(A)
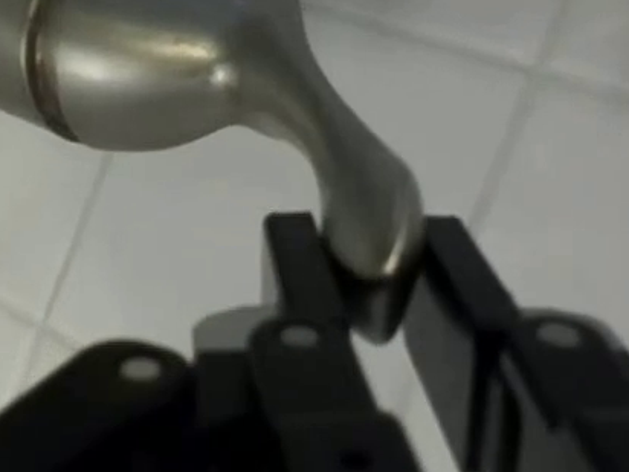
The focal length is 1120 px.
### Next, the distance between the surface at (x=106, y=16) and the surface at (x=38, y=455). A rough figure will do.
0.14 m.

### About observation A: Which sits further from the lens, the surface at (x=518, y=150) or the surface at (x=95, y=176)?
The surface at (x=95, y=176).

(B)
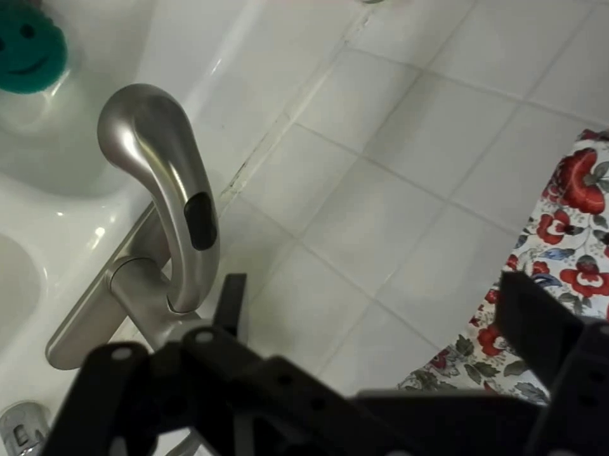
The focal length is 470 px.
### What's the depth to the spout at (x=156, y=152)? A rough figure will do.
0.25 m.

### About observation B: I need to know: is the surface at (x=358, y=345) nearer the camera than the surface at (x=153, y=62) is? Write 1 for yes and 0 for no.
1

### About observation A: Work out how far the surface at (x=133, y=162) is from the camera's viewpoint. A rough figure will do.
0.32 m.

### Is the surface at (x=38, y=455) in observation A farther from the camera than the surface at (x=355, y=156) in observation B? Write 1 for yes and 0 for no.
0

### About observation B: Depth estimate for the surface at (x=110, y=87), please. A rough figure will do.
0.55 m.

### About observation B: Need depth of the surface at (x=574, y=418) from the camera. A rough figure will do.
0.08 m.

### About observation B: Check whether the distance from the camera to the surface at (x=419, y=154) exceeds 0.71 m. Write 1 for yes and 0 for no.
0

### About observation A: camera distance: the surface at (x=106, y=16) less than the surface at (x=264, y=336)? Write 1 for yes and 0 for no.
0

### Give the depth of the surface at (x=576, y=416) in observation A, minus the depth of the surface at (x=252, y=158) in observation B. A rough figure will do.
-0.43 m.

